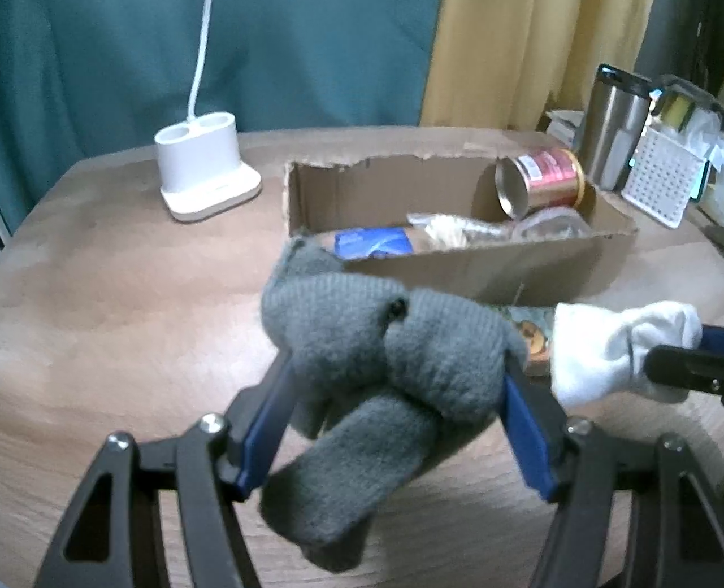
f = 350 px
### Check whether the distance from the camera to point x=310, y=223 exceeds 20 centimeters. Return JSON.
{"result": true}

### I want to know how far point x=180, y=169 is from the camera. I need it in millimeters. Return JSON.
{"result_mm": 298}

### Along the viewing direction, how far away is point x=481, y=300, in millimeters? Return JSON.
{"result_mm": 211}

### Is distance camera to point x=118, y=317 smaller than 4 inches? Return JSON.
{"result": false}

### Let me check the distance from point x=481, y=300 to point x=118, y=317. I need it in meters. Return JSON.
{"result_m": 0.261}

